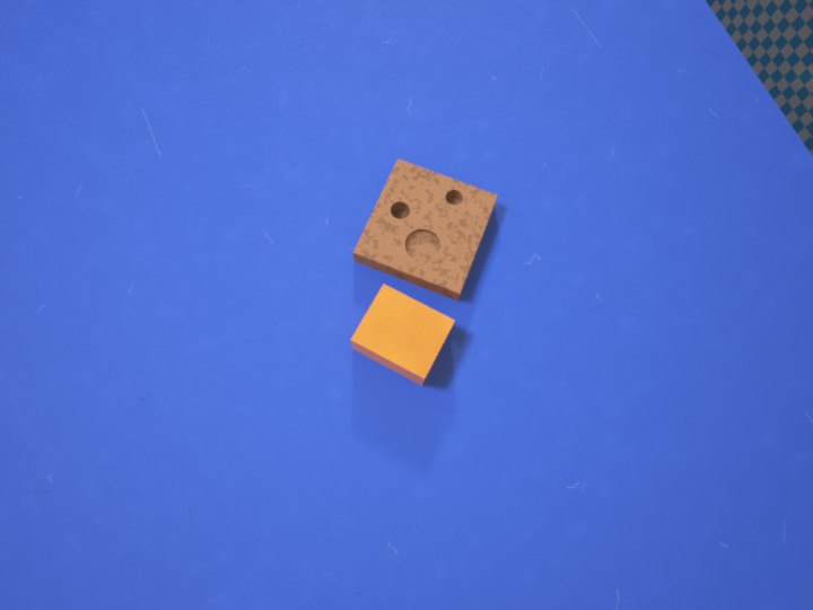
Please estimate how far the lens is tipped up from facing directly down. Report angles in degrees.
19
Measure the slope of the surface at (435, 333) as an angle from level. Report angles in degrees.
0
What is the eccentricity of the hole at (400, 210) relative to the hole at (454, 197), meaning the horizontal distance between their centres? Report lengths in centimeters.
3
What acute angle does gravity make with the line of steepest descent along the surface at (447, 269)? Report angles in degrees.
90
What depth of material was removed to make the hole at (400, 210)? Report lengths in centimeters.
1
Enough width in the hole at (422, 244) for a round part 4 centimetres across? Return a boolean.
false
